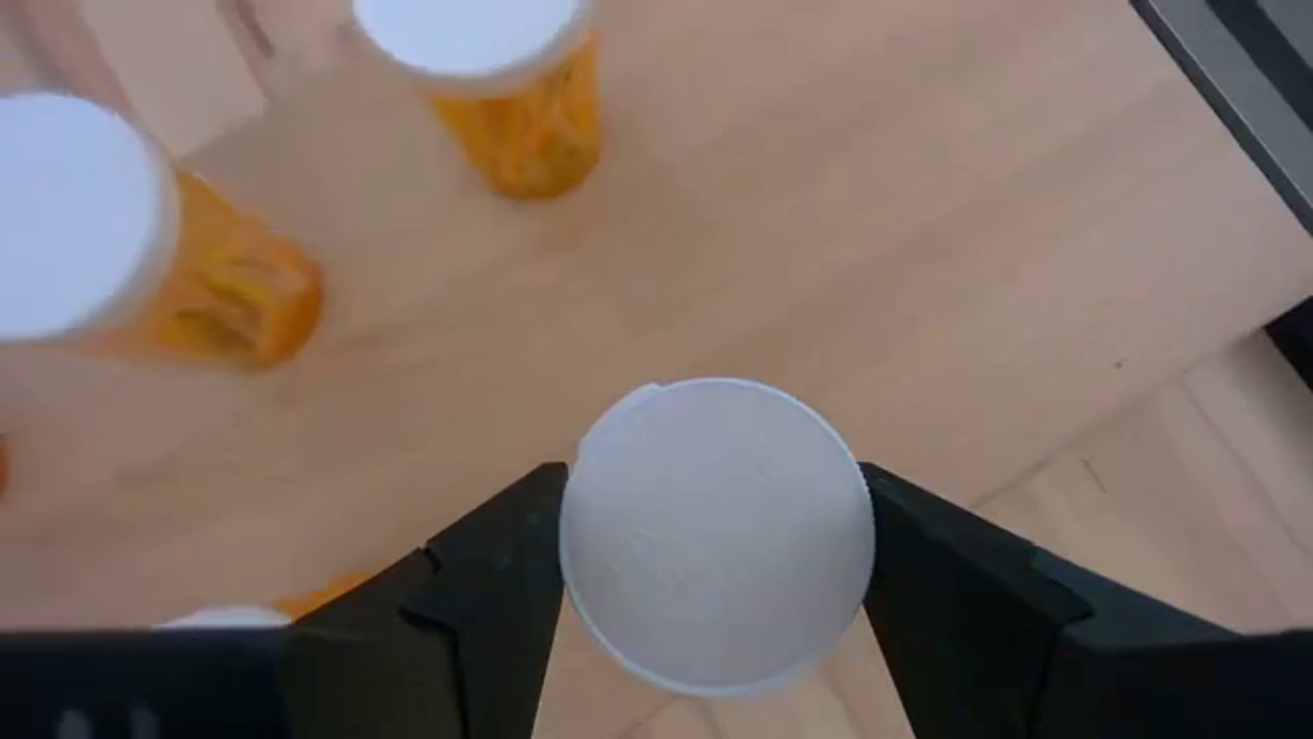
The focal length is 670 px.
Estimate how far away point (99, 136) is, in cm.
11.9
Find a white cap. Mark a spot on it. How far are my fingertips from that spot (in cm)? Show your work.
Where the fingertips would meet: pixel (717, 487), depth ≈ 10.9 cm
White cap: pixel (89, 187), depth ≈ 11.8 cm
Forward = object depth − fingertip depth = 11.8 − 10.9 = 0.9 cm
Right of the fingertips ≈ -11.1 cm
Down from the fingertips ≈ -5.2 cm
Total distance = √(forward² + right² + down²) = √(0.9² + (-11.1)² + (-5.2)²) = 12.3 cm
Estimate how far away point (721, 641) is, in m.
0.094
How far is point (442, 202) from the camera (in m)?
0.188
